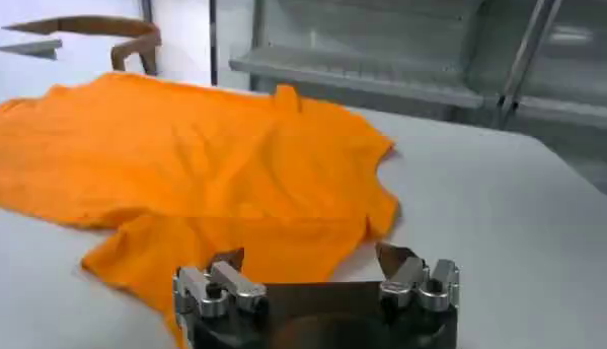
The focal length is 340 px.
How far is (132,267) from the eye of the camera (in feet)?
0.814

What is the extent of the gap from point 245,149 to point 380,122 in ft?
0.904

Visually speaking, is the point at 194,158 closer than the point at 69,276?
No

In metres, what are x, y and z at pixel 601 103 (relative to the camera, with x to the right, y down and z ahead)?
(1.109, -0.262, 1.239)

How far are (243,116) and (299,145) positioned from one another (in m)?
0.134

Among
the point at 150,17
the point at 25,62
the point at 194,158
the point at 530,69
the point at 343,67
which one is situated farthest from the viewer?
the point at 150,17

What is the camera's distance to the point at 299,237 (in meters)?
0.298

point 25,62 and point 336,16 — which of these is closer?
point 25,62

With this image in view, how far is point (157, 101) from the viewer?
1.877 feet

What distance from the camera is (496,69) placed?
3.757 feet

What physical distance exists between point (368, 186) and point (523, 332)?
205 millimetres

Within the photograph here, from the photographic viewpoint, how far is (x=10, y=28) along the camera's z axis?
1.400 meters

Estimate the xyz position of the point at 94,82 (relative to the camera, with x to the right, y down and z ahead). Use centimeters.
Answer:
(-39.3, -17.2, 63.2)

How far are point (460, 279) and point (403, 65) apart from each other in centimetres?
132.8

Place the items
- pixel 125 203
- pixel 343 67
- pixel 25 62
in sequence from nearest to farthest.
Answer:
pixel 125 203 < pixel 25 62 < pixel 343 67

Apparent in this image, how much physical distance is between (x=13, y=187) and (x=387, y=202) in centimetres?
37.2

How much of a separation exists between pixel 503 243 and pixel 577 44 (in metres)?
1.311

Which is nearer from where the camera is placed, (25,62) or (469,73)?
(25,62)

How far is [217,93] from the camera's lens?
641 mm

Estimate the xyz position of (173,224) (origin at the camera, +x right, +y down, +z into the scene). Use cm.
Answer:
(-11.2, 4.3, 28.8)

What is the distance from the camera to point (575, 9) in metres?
1.168

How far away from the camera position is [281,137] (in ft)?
1.620

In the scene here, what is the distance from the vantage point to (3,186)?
12.58 inches
